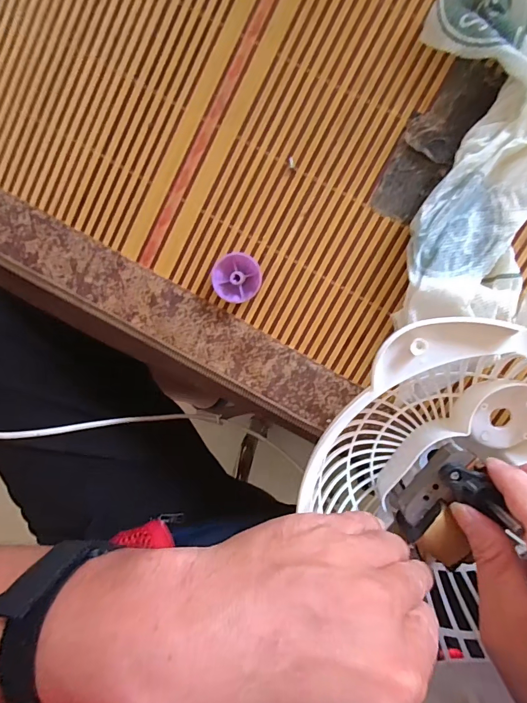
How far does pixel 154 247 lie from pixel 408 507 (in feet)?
0.856

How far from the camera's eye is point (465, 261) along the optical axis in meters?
0.265

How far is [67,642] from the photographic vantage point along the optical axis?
0.527 feet

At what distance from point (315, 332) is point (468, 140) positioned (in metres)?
0.159

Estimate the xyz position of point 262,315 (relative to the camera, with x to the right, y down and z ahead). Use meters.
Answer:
(-0.001, -0.028, 0.301)

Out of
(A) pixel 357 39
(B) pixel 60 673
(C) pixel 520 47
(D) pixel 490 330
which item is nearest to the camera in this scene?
(B) pixel 60 673

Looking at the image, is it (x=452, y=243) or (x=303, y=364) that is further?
(x=303, y=364)

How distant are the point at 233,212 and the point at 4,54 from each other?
0.205 meters

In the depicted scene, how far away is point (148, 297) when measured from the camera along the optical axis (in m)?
0.305

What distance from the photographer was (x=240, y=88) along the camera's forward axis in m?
0.280

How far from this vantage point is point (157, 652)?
150 mm

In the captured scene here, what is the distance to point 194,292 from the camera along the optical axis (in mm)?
302

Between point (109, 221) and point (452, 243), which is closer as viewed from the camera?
point (452, 243)

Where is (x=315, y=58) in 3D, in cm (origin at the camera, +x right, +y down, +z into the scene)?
(3.6, -20.3, 27.3)

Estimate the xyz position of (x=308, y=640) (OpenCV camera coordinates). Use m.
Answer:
(0.018, 0.114, 0.155)

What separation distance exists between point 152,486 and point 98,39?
0.435m

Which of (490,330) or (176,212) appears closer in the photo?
(490,330)

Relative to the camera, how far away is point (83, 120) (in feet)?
0.949

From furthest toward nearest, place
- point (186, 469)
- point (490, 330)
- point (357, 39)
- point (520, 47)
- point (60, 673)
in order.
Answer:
1. point (186, 469)
2. point (357, 39)
3. point (520, 47)
4. point (490, 330)
5. point (60, 673)

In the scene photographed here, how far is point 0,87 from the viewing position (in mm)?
292

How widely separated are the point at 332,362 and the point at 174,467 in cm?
28.1

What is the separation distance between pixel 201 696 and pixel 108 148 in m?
0.328

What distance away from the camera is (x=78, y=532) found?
43.0 centimetres
